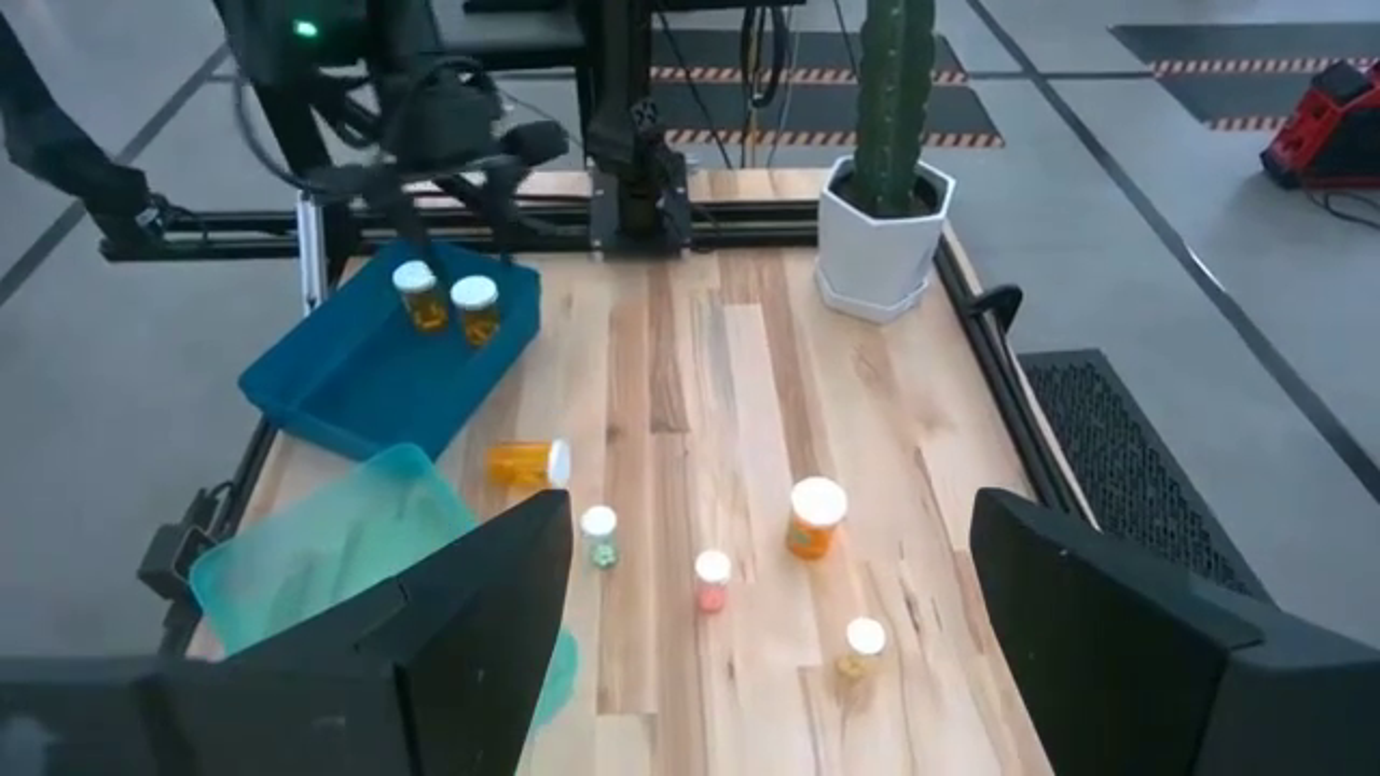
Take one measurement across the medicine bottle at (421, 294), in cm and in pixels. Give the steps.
Actual size ≈ 7.6 cm
Edge pixels: (407, 264), (437, 329)
Size in pixels = √((437 − 407)² + (329 − 264)²) = 72 px
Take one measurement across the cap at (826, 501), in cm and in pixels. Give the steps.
Actual size ≈ 4.4 cm
Edge pixels: (792, 501), (846, 501)
Size in pixels = 846 − 792 = 54 px
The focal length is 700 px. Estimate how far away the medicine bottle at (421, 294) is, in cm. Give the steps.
Depth = focal length × actual size ÷ size in pixels = 700 × 7.6 ÷ 72 = 73.9 cm
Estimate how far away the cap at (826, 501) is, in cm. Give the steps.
Depth = focal length × actual size ÷ size in pixels = 700 × 4.4 ÷ 54 = 57.0 cm
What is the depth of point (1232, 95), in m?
3.283
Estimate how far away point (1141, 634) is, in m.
0.066
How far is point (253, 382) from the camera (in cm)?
65.2
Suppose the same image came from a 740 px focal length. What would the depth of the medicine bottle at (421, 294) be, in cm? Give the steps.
Depth = focal length × actual size ÷ size in pixels = 740 × 7.6 ÷ 72 = 78.1 cm
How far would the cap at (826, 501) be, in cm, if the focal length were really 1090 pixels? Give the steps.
Depth = focal length × actual size ÷ size in pixels = 1090 × 4.4 ÷ 54 = 88.8 cm
